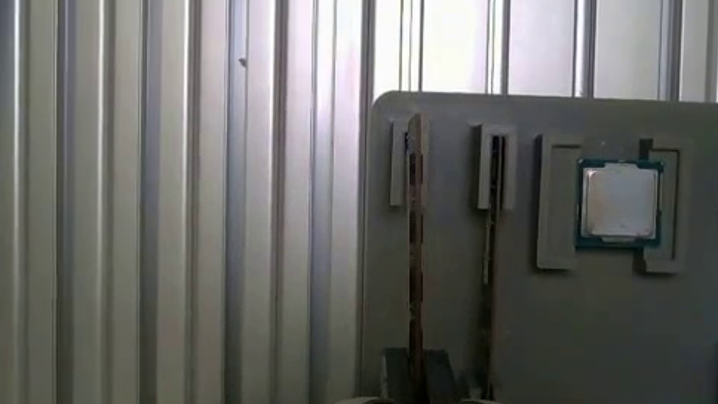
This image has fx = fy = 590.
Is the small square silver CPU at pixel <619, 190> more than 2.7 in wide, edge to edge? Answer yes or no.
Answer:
no
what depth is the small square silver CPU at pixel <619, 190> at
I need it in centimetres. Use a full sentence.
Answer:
The small square silver CPU at pixel <619, 190> has a depth from the camera of 24.8 cm.
